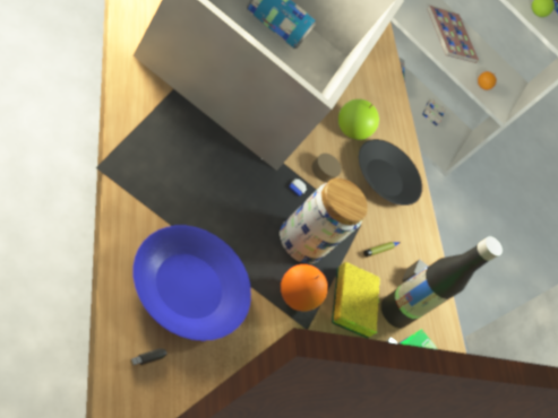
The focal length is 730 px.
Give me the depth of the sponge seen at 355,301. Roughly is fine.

approximately 114 centimeters

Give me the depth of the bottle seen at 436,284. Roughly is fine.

approximately 109 centimeters

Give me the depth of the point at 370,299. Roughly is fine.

approximately 115 centimeters

